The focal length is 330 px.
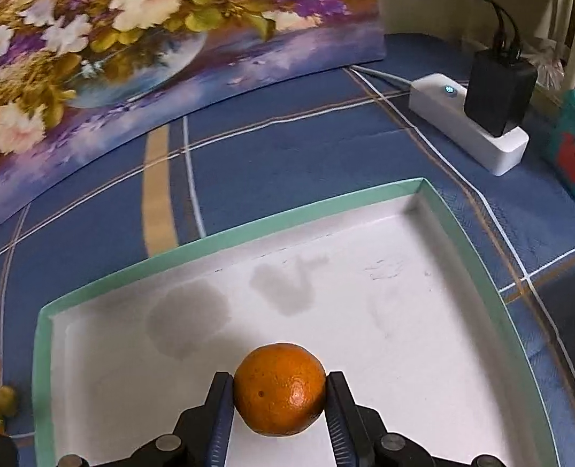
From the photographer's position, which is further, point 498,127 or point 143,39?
point 143,39

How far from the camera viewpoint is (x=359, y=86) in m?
0.326

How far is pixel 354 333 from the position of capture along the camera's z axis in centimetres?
17.7

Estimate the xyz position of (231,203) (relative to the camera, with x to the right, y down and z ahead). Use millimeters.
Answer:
(-41, -23, 243)

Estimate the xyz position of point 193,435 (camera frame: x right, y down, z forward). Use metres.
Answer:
(-0.024, 0.051, 0.069)

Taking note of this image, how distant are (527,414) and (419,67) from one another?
37.4 cm

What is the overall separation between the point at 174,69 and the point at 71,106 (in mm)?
122

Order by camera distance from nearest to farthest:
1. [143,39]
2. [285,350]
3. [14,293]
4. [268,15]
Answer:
[285,350] < [14,293] < [143,39] < [268,15]

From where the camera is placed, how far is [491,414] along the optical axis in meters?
0.135

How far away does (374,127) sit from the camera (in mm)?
280

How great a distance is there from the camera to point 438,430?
13.7 centimetres

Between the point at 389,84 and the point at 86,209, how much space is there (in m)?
0.339

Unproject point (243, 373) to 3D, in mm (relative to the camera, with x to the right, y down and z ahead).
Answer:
(-15, 46, 102)

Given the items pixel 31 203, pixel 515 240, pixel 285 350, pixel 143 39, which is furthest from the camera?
pixel 31 203

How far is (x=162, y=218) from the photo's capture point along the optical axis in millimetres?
246

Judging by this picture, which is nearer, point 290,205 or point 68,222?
point 290,205

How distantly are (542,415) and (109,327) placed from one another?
0.277 m

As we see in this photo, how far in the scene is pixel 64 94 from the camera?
280 mm

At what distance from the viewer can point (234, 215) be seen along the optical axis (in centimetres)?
23.6

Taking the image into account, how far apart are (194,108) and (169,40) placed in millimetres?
87

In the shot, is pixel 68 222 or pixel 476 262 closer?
pixel 476 262

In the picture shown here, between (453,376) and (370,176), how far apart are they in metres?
0.153

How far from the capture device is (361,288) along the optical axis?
0.192m
